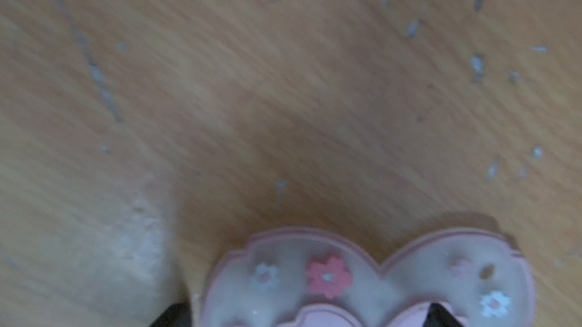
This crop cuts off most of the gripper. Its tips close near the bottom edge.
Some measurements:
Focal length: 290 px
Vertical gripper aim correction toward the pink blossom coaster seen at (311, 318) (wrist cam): down
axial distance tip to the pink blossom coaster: 7mm
